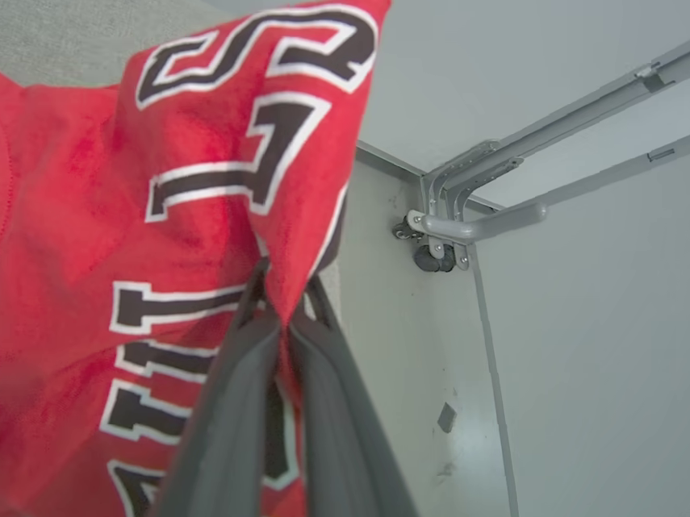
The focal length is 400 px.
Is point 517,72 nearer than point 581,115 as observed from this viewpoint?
Yes

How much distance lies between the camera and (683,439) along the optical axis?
1.859 ft

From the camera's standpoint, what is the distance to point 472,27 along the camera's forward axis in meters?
0.584

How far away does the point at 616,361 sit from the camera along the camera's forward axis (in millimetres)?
647

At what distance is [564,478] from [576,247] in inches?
14.77

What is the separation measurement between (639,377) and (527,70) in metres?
0.492

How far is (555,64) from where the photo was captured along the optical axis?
2.142 feet

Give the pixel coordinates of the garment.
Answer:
(40,227)

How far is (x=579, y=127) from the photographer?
2.428ft

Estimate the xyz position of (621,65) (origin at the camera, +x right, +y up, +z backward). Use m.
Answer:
(0.433, 0.304, -0.659)

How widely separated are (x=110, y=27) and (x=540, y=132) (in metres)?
0.762

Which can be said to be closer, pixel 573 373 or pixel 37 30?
pixel 37 30

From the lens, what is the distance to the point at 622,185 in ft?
2.240

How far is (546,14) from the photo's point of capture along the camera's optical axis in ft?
1.874

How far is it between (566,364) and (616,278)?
158 mm

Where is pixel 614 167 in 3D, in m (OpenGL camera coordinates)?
(0.439, 0.150, -0.699)

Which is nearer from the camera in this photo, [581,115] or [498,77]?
[498,77]

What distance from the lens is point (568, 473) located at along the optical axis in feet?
2.211
